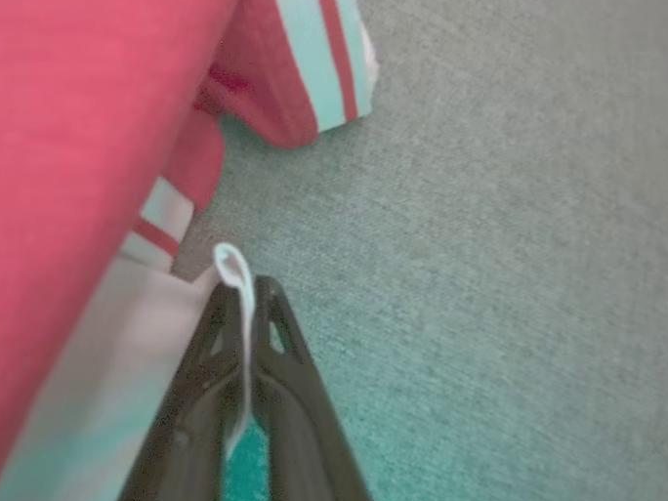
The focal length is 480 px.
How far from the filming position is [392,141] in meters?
0.137

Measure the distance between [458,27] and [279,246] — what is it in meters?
0.102

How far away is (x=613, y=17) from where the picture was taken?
209 mm

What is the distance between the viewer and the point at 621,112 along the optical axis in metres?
0.184

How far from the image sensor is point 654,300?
0.515ft

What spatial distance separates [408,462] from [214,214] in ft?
0.232

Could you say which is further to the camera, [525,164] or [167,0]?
[525,164]

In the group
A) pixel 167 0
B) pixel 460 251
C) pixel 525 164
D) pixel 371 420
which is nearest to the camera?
pixel 167 0

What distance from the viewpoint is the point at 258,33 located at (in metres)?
0.094

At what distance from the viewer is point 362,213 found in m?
0.125

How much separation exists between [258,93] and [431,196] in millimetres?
55

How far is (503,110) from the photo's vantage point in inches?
6.24

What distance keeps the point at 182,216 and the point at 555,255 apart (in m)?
0.104

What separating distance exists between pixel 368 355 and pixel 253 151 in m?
0.056

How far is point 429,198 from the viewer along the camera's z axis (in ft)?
0.444

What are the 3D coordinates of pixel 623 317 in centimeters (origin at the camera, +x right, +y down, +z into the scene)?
(8.0, 1.9, 14.9)

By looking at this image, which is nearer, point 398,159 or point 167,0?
point 167,0

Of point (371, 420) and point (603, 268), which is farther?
point (603, 268)

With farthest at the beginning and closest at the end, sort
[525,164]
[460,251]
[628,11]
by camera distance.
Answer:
[628,11] > [525,164] > [460,251]

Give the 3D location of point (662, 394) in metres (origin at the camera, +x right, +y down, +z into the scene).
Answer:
(0.088, 0.039, 0.146)

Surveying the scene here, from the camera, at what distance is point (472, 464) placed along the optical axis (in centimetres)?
11.7

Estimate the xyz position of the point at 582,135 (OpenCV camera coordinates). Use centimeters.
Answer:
(7.8, -3.7, 17.0)
